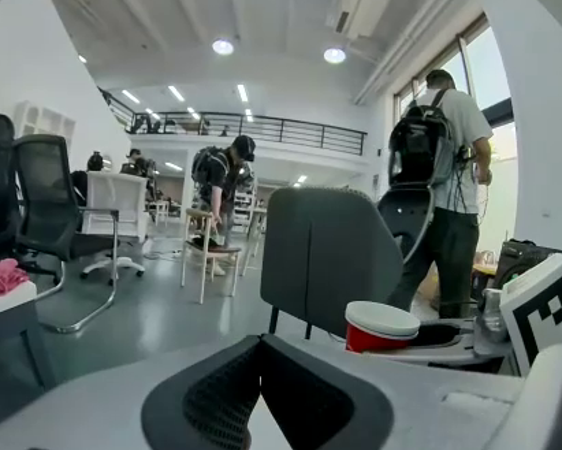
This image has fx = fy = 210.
(1) Point (97,309) — depth, in meters? Number only.
Solution: 0.9
(2) Now find how far point (212,86) is from the cup at pixel (379,326). Report lengths in meters. Number only.
Solution: 7.3
(3) Camera-wise, point (84,156) or the cup at pixel (379,326), which is closer?
Solution: cup at pixel (379,326)
(4) For this image, determine the depth of point (185,80). Report lengths in meters. Number only.
Solution: 5.2
(5) Give me the difference in range between point (204,304) and point (107,211), the first being farther. Report lengths in meters. Number only.
Solution: 0.4
(6) Please compute the straight-line distance between point (107,211) and point (204,304). Report lengths in meters. Number only.
Solution: 0.9
